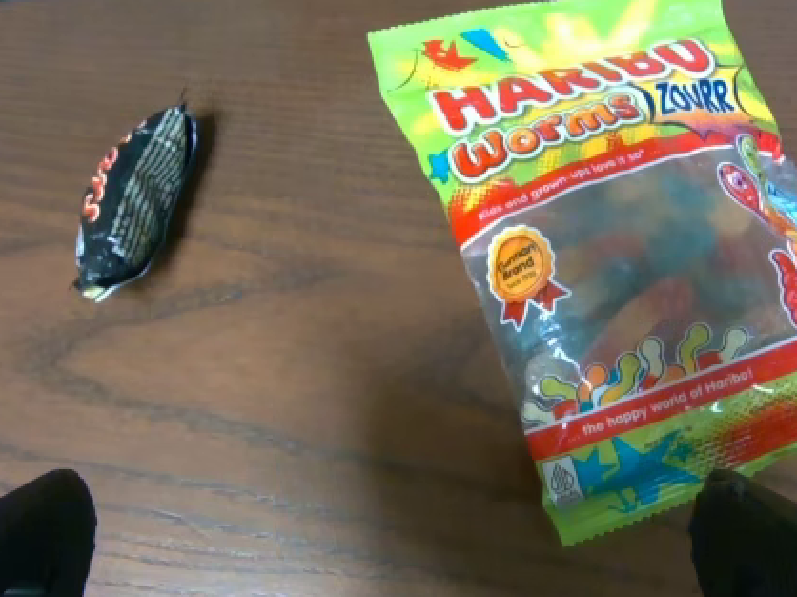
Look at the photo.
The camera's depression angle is 68 deg.
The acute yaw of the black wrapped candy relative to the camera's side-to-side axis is 77 deg.
